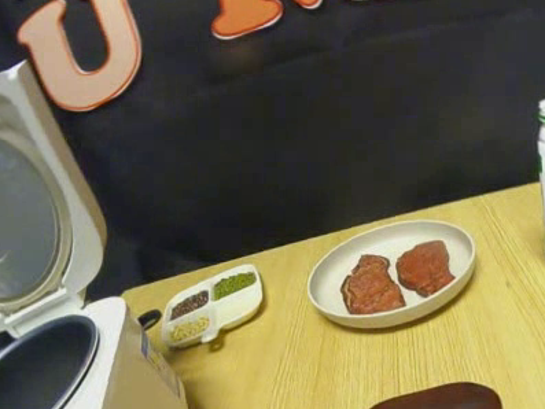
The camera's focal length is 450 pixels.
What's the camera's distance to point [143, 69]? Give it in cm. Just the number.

75.3

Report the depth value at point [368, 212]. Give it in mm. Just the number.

797

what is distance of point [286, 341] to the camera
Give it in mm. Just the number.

495

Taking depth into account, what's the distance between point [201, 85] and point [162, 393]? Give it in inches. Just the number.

22.6

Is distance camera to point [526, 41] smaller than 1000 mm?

Yes.

